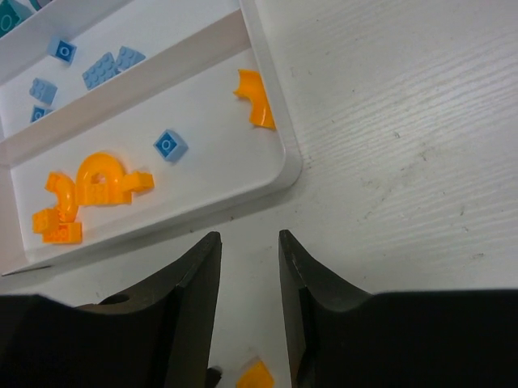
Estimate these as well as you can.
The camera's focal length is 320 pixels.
Making a two-panel strip of the small light blue brick seen at column 103, row 70 and the curved orange lego seen at column 251, row 89 arranged as they are in the photo, which panel goes on the right, the small light blue brick seen at column 103, row 70 or the curved orange lego seen at column 251, row 89?
A: the small light blue brick
B: the curved orange lego
Answer: B
Suppose the image is a map with north at the bottom. Is the small light blue brick seen at column 103, row 70 north of the small light blue lego seen at column 170, row 145?
A: yes
B: no
Answer: B
If only the left half of the picture were kept, would the small light blue brick seen at column 103, row 70 be cropped out?
A: yes
B: no
Answer: B
After a pan to centre the small light blue lego seen at column 170, row 145 that stops halfway, on which side of centre does the small light blue lego seen at column 170, row 145 remain, left or right?
A: right
B: left
Answer: B
